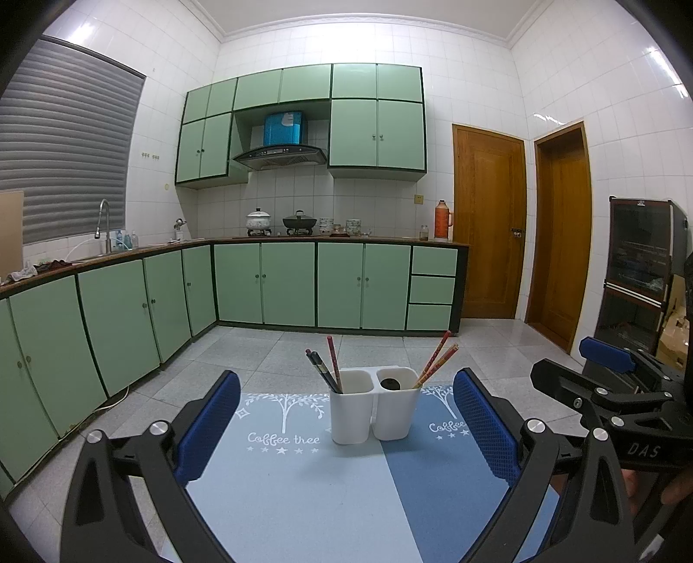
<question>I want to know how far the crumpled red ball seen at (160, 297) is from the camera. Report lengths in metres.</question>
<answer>not visible</answer>
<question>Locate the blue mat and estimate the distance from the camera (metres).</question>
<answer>(302, 497), 0.30 m</answer>
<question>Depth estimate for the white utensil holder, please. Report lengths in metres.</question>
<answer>roughly 0.40 m</answer>
